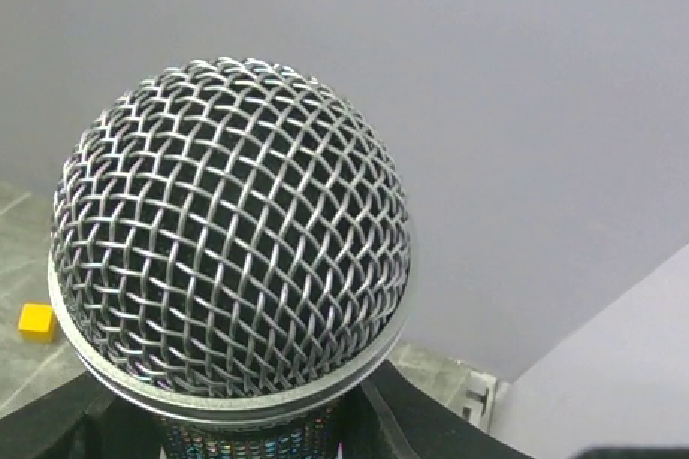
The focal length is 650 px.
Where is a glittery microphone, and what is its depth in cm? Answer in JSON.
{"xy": [229, 233], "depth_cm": 7.3}
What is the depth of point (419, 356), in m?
0.634
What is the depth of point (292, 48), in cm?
42.3
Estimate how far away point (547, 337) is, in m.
0.562
